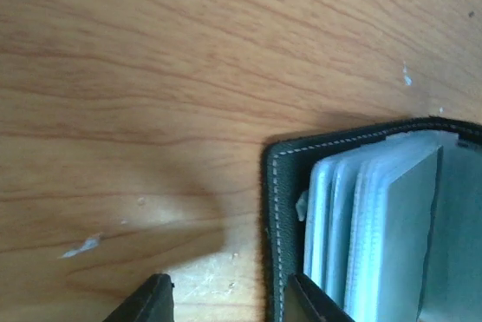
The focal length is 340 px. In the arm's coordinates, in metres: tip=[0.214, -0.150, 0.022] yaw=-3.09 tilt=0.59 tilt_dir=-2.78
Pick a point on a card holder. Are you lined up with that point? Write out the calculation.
Card holder: pixel (289, 160)
Going straight down, the gripper lands at: (206, 275)
Error right in the image ≈ 0.028 m
Error up in the image ≈ 0.034 m
Image right, in the arm's axes = (cos(yaw), sin(yaw)) = (cos(-3.09), sin(-3.09)) = (-0.999, -0.052)
Image up, in the arm's axes = (-sin(yaw), cos(yaw)) = (0.052, -0.999)
Move = error right · image right + error up · image up = 0.028 · (-0.999, -0.052) + 0.034 · (0.052, -0.999) = (-0.026, -0.035) m
New position = tip + move = (0.214, -0.150) + (-0.026, -0.035) = (0.188, -0.185) m
Length of the move = √((-0.026)² + (-0.035)²) = 0.044 m
Lined up (within 0.02 m)? 0.044 ≥ 0.02, so no
